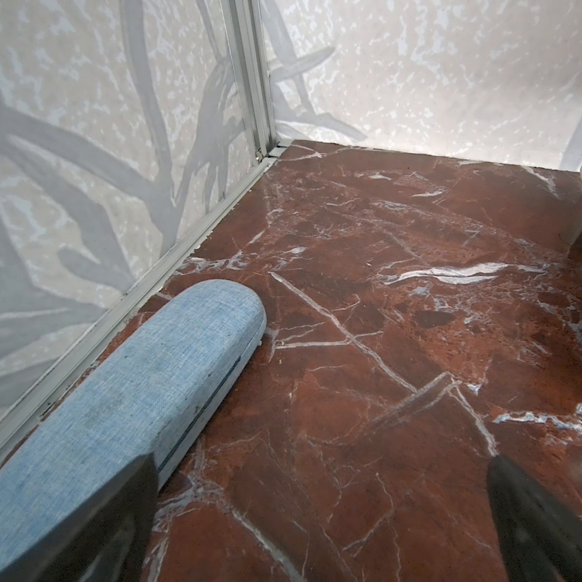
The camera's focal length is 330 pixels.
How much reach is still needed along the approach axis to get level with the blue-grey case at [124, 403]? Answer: 0.056 m
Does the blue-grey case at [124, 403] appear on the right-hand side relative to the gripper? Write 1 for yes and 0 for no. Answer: 0
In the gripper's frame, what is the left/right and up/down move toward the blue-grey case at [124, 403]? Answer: left: 0.094 m / down: 0.027 m
